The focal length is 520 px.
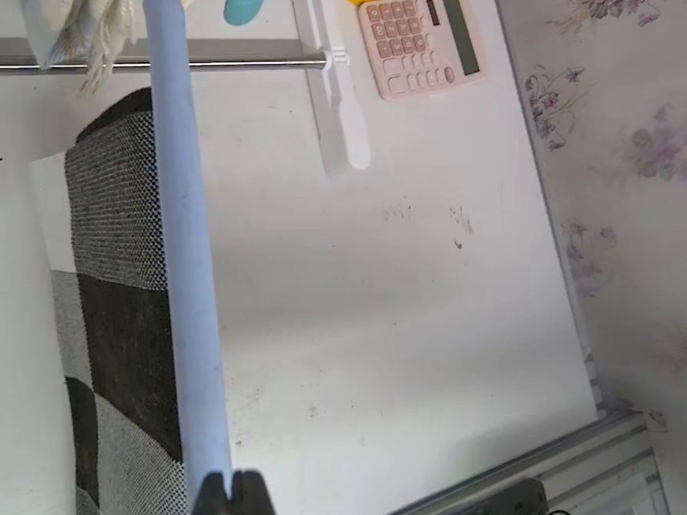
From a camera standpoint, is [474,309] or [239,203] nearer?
[239,203]

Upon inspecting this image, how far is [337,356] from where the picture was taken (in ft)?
1.827

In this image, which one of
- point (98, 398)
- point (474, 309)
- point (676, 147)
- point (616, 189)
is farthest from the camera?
point (616, 189)

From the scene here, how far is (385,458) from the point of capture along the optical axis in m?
0.580

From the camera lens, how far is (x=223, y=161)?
502mm

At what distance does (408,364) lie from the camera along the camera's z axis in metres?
0.610

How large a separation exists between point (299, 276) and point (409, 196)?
176mm

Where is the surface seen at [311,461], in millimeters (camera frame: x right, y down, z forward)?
(-37, 181, 528)

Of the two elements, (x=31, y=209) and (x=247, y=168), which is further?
(x=247, y=168)

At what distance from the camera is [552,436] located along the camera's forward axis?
729mm

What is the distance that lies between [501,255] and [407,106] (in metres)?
0.213

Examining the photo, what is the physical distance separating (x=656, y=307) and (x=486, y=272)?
25.3cm

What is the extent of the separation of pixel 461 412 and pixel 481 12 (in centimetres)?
49.5

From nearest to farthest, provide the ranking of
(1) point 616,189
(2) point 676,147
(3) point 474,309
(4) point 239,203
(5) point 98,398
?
(5) point 98,398
(4) point 239,203
(3) point 474,309
(2) point 676,147
(1) point 616,189

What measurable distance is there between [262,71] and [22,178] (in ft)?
0.868

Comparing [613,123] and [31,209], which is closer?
[31,209]

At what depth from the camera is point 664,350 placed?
0.801 m

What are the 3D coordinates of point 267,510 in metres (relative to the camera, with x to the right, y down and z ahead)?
(-0.013, 0.037, 0.086)

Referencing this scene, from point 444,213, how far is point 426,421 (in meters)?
0.224

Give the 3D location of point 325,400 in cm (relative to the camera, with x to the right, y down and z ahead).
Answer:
(-2.4, 13.1, 54.4)

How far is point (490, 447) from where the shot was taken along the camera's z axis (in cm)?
66.8

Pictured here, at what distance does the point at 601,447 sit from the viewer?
77.2cm

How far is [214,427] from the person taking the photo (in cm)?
10.8
